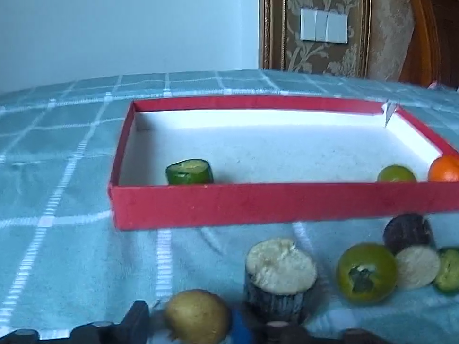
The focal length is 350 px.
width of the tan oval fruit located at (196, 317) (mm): 28
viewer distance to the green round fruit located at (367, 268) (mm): 158
